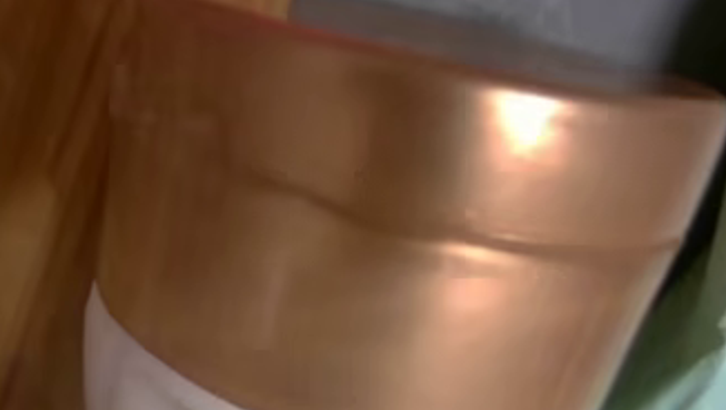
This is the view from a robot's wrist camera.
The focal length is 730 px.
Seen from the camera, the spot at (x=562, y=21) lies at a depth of 3.7 inches.
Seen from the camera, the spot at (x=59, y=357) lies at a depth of 2.9 inches.
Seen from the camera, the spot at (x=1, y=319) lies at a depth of 2.8 inches.
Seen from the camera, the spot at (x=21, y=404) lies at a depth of 2.9 inches.
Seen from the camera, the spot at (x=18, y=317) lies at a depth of 2.8 inches.
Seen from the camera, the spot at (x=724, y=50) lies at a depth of 3.8 inches.
